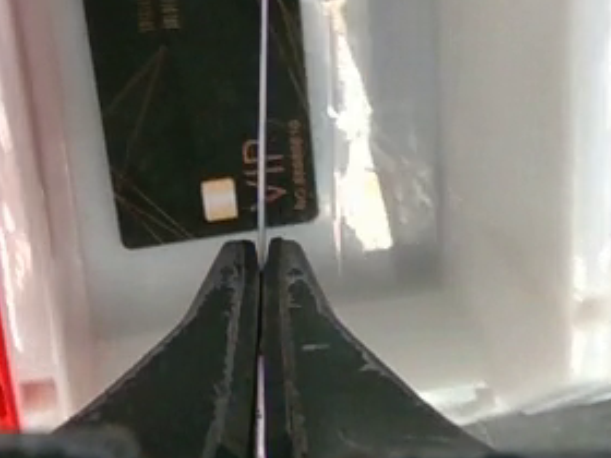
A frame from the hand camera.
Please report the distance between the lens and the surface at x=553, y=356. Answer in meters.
0.203
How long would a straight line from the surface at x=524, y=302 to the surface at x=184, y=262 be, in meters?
0.092
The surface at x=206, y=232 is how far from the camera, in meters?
0.253
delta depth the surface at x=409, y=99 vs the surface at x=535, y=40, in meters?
0.065
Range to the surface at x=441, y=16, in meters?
0.236
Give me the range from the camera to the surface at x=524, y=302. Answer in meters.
0.214
